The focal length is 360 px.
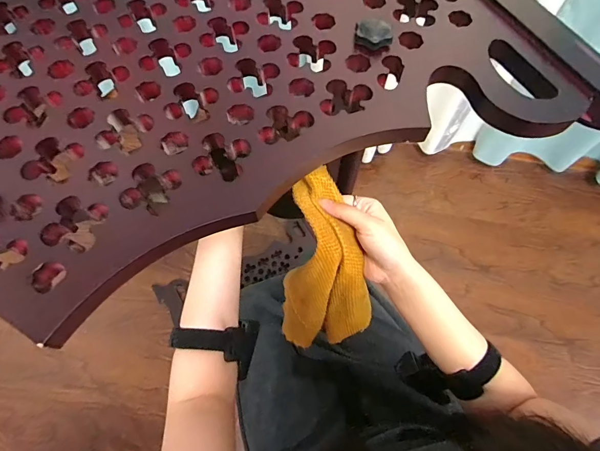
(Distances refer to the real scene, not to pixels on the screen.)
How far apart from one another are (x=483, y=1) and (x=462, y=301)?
41.17 inches

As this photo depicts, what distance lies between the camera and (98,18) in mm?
293

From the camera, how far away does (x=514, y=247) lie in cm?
124.6

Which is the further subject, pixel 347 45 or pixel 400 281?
pixel 400 281

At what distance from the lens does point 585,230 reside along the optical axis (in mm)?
1247

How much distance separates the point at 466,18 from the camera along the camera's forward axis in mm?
299

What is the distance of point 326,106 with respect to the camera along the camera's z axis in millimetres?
265

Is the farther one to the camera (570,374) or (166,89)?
(570,374)

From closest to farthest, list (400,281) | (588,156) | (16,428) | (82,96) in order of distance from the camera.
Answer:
(82,96) < (400,281) < (16,428) < (588,156)

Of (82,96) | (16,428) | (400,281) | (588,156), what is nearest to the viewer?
(82,96)

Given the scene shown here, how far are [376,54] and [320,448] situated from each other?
54.9cm

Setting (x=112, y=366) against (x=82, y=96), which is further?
(x=112, y=366)

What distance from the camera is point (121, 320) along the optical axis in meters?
1.13

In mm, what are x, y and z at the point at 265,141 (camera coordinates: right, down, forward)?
(-24, -58, 251)

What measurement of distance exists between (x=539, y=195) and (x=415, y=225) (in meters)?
0.44

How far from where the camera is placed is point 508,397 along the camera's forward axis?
0.37 m

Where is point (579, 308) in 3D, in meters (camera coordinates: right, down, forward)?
(0.869, 0.259, 1.128)

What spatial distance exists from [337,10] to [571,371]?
1245mm

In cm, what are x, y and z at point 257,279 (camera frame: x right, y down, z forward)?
(-13.7, 17.3, 116.0)

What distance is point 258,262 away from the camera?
1.18 meters

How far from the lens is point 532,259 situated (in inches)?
48.62

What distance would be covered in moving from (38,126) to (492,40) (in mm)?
347

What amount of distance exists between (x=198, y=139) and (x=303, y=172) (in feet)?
0.25
